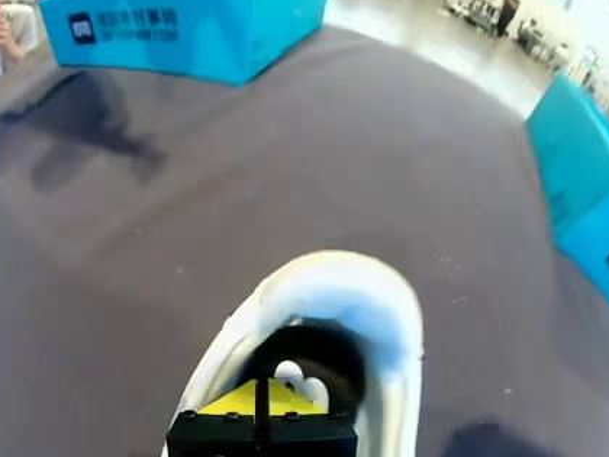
camera range to the point at (x=518, y=353):
19.9 cm.
the point at (x=102, y=166) distance to camera:
22.8 cm.
the point at (x=180, y=308) camera distance:
17.5 cm.
farther from camera (the point at (x=26, y=279) vs the point at (x=512, y=263)):
The point at (x=512, y=263).
the point at (x=358, y=113) z distance from camera:
31.7 cm.
distance the point at (x=26, y=279) to the point at (x=180, y=308):
13.6 cm.
the point at (x=119, y=327) distance to camera:
16.0 cm.
